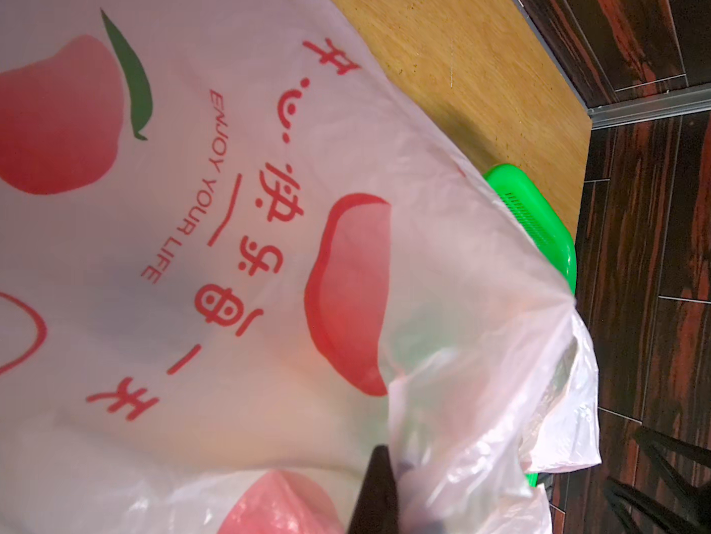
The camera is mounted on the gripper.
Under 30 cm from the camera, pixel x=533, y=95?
No
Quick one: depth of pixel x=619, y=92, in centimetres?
62.8 cm
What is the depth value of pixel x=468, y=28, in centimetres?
40.4 cm
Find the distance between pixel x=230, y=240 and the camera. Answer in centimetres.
19.2 cm
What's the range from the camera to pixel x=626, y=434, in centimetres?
59.1 cm
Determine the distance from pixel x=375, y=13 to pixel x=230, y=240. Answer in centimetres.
25.8 cm
